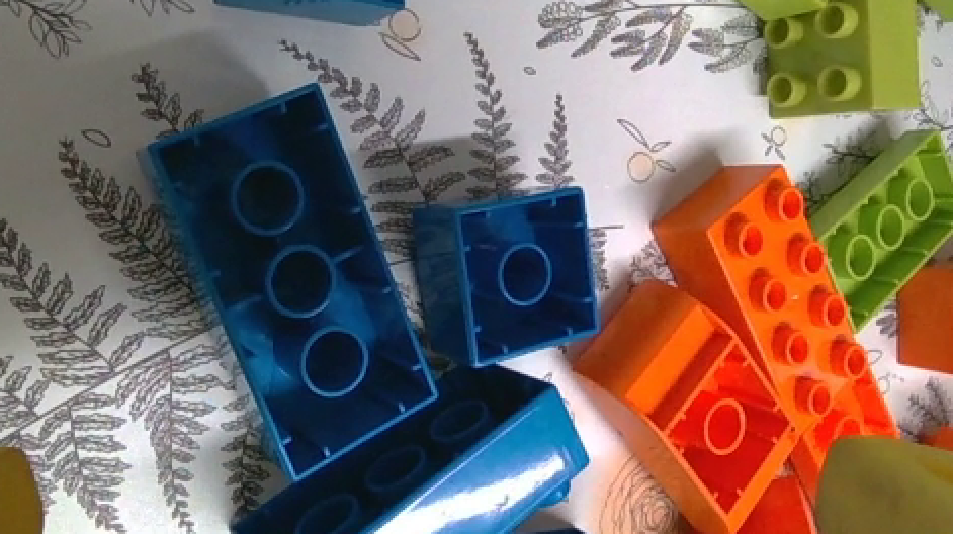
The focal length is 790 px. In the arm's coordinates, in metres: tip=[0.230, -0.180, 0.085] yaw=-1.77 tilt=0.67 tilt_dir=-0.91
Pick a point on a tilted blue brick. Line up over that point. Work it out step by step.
Tilted blue brick: pixel (407, 504)
Spot straight below the gripper: (280, 388)
Offset right in the picture ~ 0.017 m
Offset up in the picture ~ -0.019 m
Picture right, in the arm's axes = (cos(yaw), sin(yaw)) = (cos(-1.77), sin(-1.77)) = (-0.198, -0.980)
Picture up, in the arm's axes = (-sin(yaw), cos(yaw)) = (0.980, -0.198)
Move = offset right * picture right + offset up * picture up = 0.017 * (-0.198, -0.980) + (-0.019) * (0.980, -0.198) = (-0.022, -0.013) m
Goal = tip + move = (0.230, -0.180) + (-0.022, -0.013) = (0.208, -0.193) m
Distance to move = sqrt((-0.022)**2 + (-0.013)**2) = 0.026 m
Lined up before the move (within 0.02 m)? 0.026 >= 0.02, so no
